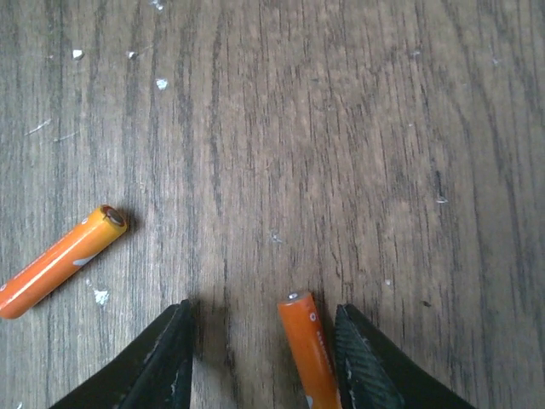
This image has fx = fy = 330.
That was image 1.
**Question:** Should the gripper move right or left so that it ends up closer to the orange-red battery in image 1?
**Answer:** left

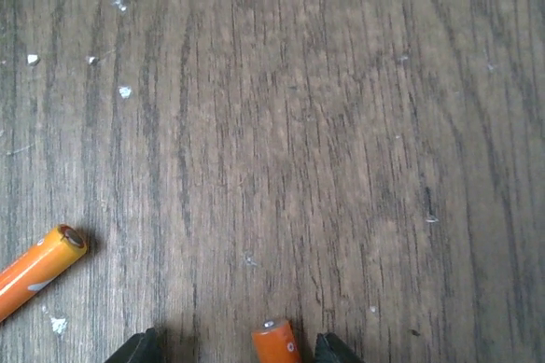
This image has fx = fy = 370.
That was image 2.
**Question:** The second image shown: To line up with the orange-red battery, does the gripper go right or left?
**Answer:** left

